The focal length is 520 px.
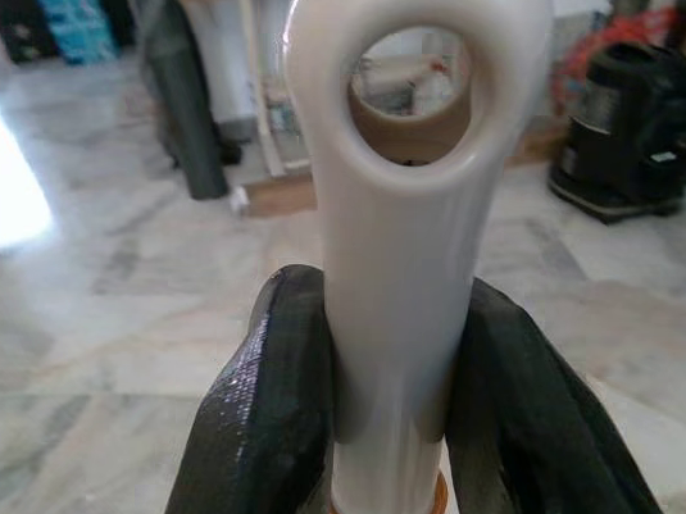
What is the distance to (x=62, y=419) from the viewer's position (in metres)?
1.043

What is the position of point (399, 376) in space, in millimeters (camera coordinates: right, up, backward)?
(8, -17, -73)

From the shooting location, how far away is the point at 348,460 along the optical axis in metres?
0.087

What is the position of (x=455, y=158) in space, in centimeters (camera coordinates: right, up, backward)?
(1.3, 1.1, -5.9)

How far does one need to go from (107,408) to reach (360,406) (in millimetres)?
1126

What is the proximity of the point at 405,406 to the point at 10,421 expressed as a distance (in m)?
1.226

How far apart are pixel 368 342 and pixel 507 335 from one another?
1.9 centimetres

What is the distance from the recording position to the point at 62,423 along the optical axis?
3.395 feet

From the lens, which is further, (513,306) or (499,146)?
(513,306)

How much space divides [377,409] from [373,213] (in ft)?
0.108

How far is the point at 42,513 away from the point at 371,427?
1053mm

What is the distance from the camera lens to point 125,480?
0.931 meters

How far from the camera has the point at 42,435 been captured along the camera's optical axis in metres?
1.017

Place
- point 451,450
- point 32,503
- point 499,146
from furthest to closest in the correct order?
point 32,503, point 451,450, point 499,146

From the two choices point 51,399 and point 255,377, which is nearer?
point 255,377

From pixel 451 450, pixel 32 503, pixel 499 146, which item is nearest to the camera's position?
pixel 499 146

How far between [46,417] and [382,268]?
120.1 cm

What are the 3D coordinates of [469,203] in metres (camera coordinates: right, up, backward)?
(0.015, 0.006, -0.062)

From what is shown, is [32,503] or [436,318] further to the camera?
[32,503]

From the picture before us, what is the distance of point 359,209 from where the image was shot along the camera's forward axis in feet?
0.198

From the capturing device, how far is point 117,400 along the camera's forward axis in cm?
106.9

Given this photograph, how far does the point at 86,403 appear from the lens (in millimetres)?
1070

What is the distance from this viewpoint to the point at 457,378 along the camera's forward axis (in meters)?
0.080
